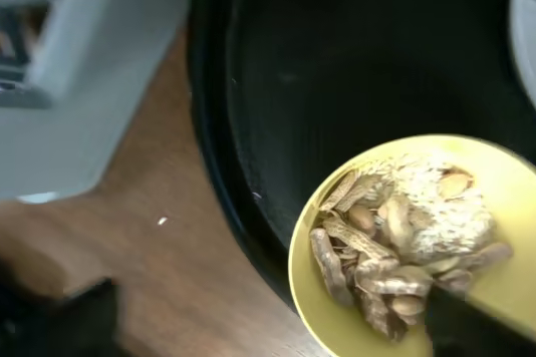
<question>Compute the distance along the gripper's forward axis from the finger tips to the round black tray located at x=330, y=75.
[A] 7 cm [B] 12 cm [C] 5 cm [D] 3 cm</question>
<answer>[B]</answer>
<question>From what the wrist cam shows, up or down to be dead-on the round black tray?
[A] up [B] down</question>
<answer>[A]</answer>
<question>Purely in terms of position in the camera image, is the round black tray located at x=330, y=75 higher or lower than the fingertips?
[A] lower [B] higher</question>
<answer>[B]</answer>
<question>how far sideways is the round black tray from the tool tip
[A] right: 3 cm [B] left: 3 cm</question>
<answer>[A]</answer>
